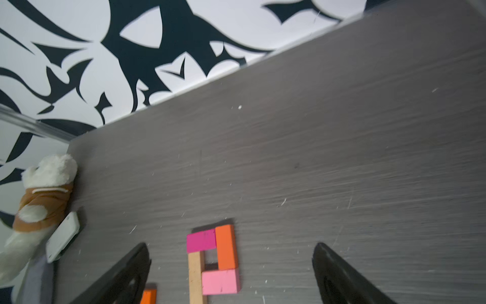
the orange block near (225,231) physical width ... 3 cm.
